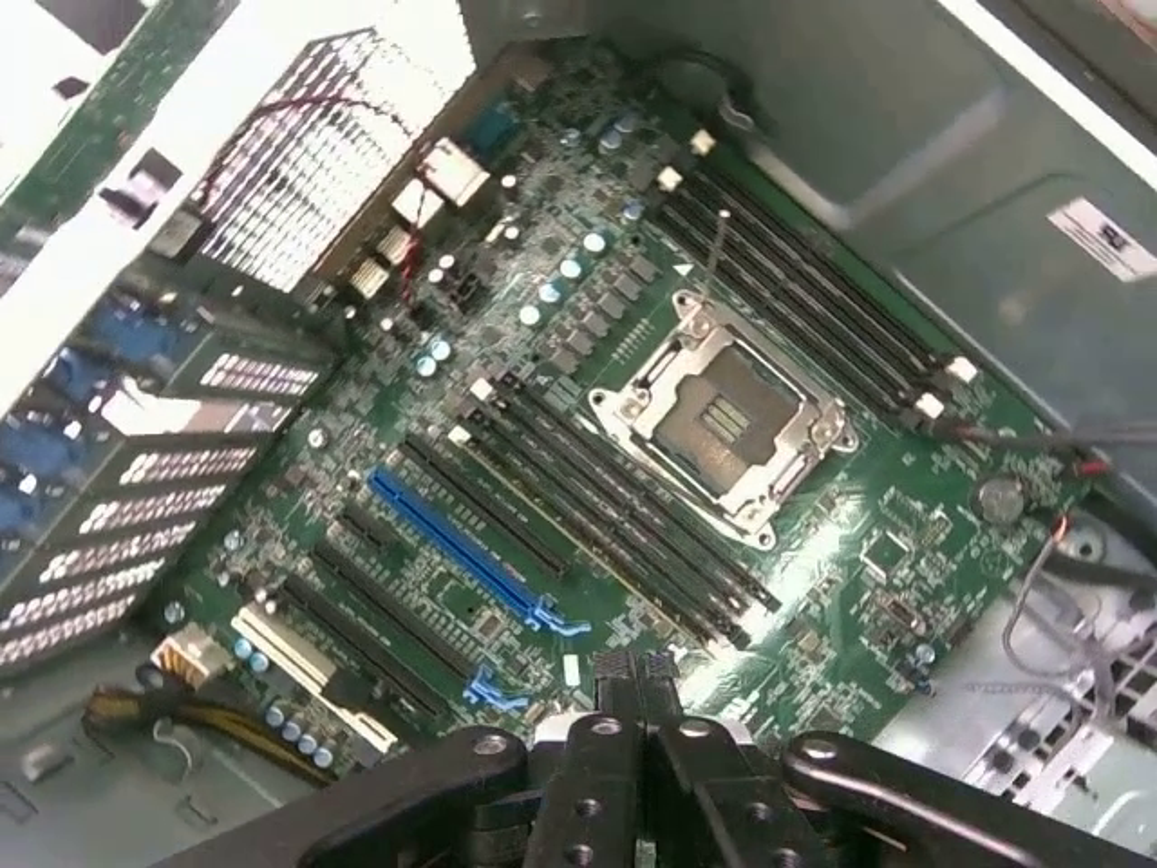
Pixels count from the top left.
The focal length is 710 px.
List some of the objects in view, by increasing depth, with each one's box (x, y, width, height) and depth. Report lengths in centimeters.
- thin red wire: [195, 94, 217, 118]; 18.0 cm
- black power cable: [81, 678, 255, 109]; 24.6 cm
- green motherboard: [0, 0, 237, 250]; 25.7 cm
- black power cable: [642, 45, 115, 73]; 27.5 cm
- thin red wire: [400, 179, 28, 127]; 30.2 cm
- green motherboard: [154, 43, 927, 700]; 31.3 cm
- black power cable: [1081, 488, 76, 76]; 32.7 cm
- black power cable: [1043, 553, 114, 40]; 32.9 cm

